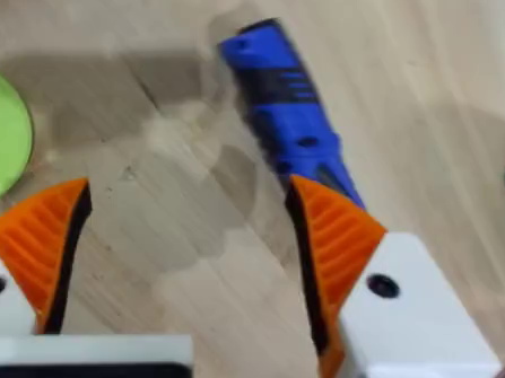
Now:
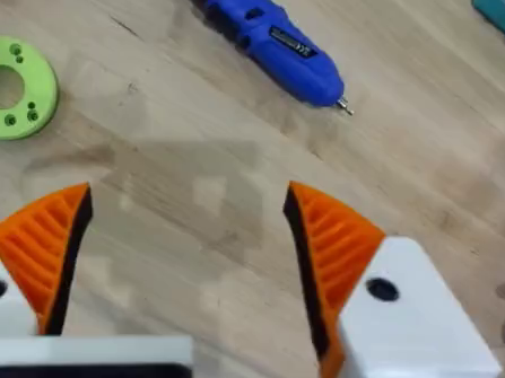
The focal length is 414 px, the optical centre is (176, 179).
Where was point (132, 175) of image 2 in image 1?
[95, 279]
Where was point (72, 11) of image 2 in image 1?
[84, 51]
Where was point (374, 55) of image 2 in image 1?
[401, 203]
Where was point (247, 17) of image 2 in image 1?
[301, 138]
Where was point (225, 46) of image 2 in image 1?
[254, 151]
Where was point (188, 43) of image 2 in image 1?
[215, 135]
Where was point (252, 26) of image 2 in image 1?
[304, 153]
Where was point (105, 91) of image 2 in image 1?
[94, 168]
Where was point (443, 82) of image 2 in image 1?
[451, 247]
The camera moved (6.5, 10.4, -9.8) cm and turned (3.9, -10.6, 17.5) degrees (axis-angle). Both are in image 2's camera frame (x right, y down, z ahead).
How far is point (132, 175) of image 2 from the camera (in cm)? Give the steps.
Same point in image 1: (95, 279)
Lens distortion: small
With the camera's turn undone = (95, 279) rotated by (-3.9, 10.6, -17.5) degrees = (209, 316)
Parallax in y = 316 - 175 = 141 px
Pixels from centre = 316 - 179 = 137 px
Depth = (focal length * move down - pixels from centre * move ahead) / parallax = (414 * 10.4 - 137 * (-9.8)) / 141 = (4305.6 - (-1342.6)) / 141 = 5648.2 / 141 = 40.1 cm
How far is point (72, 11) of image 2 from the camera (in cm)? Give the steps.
Same point in image 1: (84, 51)
Lens distortion: small
With the camera's turn undone = (84, 51) rotated by (-3.9, 10.6, -17.5) degrees = (134, 105)
Parallax in y = 105 - 11 = 94 px
Pixels from centre = 105 - 179 = -74 px
Depth = (focal length * move down - pixels from centre * move ahead) / parallax = (414 * 10.4 - (-74) * (-9.8)) / 94 = (4305.6 - 725.2) / 94 = 3580.4 / 94 = 38.1 cm
